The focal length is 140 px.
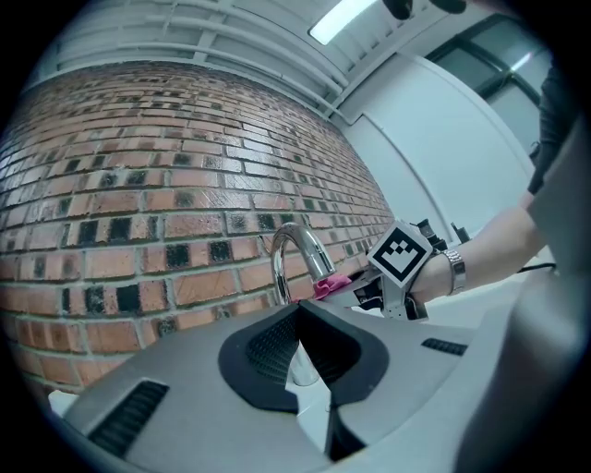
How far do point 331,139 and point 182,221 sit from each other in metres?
1.22

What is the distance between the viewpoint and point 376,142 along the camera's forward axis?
1.22 m

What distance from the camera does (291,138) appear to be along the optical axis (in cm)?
61.4

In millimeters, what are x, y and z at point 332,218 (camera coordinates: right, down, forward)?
(136, -62, 524)

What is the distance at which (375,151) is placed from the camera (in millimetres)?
1248

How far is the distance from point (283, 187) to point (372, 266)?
343mm

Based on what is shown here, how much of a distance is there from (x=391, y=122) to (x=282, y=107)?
1.15 meters

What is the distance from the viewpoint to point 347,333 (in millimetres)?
63

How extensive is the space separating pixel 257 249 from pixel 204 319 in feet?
0.56

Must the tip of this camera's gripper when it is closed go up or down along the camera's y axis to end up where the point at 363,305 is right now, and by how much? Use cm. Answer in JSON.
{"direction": "down", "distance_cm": 7.5}

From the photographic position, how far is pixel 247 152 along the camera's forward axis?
39.8 centimetres

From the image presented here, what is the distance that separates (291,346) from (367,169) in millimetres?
1611

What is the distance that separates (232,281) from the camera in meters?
0.24

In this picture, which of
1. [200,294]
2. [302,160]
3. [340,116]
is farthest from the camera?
[340,116]

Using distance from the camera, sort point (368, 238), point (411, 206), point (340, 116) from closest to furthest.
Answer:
point (368, 238)
point (411, 206)
point (340, 116)

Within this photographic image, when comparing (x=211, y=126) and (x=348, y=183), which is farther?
(x=348, y=183)

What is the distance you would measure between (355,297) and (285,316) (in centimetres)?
15.1

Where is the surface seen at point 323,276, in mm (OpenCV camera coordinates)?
(22, 35, 112)

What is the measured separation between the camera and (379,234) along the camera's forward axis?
0.77m

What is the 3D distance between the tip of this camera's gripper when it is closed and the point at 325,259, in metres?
0.04

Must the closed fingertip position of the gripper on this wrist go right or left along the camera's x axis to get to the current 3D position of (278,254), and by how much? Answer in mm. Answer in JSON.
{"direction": "left", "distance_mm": 37}

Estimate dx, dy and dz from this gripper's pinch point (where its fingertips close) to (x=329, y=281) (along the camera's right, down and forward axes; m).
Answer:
(0.049, 0.031, 0.130)

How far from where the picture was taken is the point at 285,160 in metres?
0.50

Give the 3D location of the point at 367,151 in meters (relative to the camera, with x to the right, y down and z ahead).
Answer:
(0.769, -0.914, 1.317)

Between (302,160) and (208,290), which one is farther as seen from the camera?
(302,160)

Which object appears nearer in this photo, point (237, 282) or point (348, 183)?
point (237, 282)

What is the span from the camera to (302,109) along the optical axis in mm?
1015
